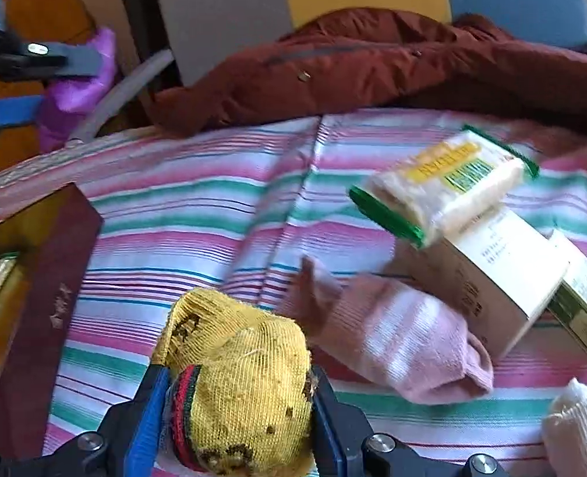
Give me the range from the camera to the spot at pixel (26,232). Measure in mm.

339 mm

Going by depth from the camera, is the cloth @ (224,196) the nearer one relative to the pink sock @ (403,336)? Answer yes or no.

no

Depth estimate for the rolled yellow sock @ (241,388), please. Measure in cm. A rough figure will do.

9 cm

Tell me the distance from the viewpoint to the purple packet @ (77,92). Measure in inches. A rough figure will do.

6 in

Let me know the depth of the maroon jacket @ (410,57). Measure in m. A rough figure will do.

0.32 m

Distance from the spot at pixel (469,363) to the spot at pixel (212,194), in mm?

250 mm

